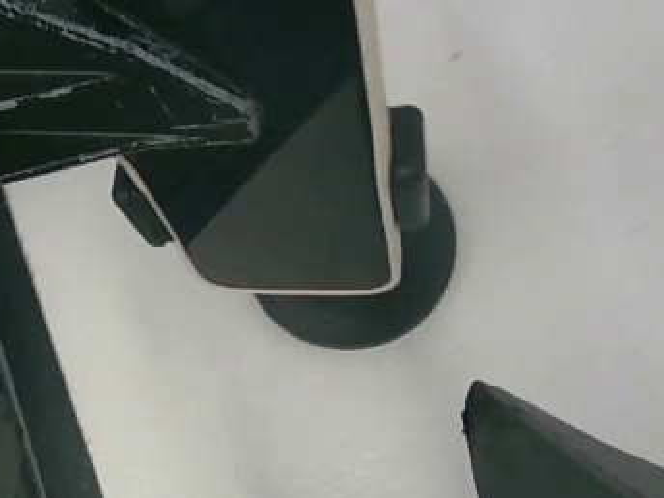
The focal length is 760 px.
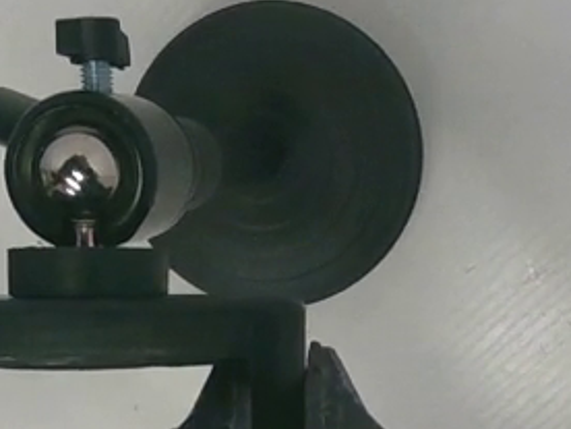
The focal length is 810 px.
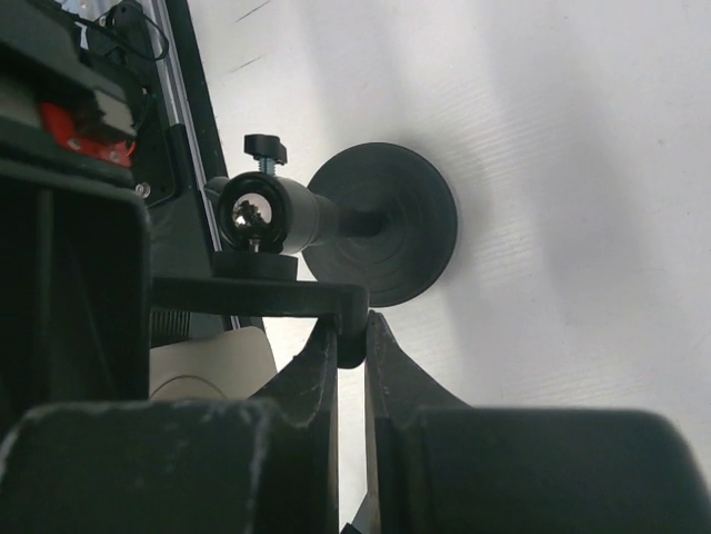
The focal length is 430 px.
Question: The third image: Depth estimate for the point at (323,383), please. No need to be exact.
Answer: The depth of the point at (323,383) is 88 mm.

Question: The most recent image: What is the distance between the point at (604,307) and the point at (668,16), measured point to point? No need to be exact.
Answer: A string stretched from the point at (604,307) to the point at (668,16) would measure 177 mm.

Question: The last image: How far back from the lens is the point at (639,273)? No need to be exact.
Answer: Looking through the camera, the point at (639,273) is about 263 mm away.

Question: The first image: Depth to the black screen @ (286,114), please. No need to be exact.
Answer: Looking through the camera, the black screen @ (286,114) is about 194 mm away.

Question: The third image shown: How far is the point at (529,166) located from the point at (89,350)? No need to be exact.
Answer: The segment joining the point at (529,166) and the point at (89,350) has a length of 276 mm.

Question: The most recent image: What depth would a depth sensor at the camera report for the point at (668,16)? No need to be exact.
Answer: The distance between the lens and the point at (668,16) is 256 mm.

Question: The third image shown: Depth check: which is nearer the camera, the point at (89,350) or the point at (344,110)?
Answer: Comparing how far the point at (89,350) and the point at (344,110) are from the camera, the nearer is the point at (89,350).

